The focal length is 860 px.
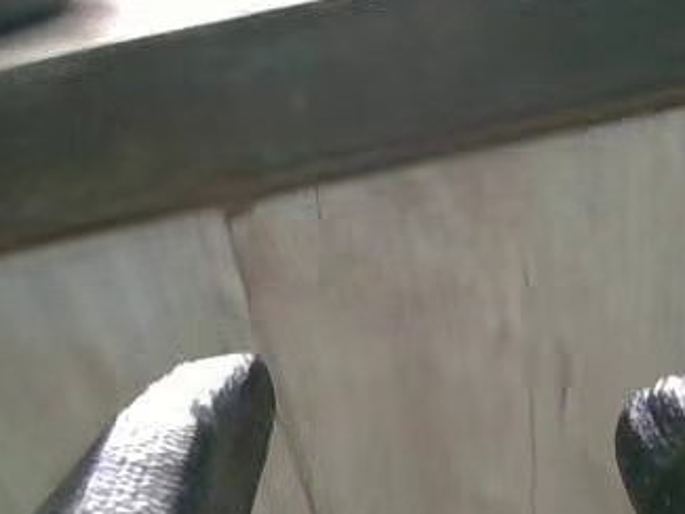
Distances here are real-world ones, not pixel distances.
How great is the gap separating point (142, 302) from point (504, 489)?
0.261m

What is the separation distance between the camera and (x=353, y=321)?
1.561 feet

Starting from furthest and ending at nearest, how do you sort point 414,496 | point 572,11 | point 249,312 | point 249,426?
point 414,496 → point 249,312 → point 572,11 → point 249,426

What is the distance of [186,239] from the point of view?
1.439 ft

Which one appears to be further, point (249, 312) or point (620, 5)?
point (249, 312)

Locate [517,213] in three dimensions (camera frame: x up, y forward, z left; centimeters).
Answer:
(2.3, 45.6, -9.4)

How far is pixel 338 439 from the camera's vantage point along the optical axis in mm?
511

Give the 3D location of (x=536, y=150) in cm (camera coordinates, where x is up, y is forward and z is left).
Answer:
(5.4, 43.8, -9.9)

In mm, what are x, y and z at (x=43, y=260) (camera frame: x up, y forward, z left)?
(-2, 433, 147)

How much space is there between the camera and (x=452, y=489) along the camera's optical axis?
0.539 m

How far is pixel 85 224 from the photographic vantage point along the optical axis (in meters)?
0.424

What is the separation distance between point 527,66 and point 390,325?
0.158 metres

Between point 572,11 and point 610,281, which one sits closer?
point 572,11

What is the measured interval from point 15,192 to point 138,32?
0.095 m

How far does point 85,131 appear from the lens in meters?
0.403

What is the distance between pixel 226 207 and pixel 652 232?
23.3cm

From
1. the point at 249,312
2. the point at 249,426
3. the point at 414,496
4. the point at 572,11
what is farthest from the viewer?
the point at 414,496

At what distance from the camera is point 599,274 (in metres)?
0.479

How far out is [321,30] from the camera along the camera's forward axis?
1.293ft

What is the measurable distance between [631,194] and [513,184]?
68mm

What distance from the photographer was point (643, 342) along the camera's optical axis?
19.77 inches
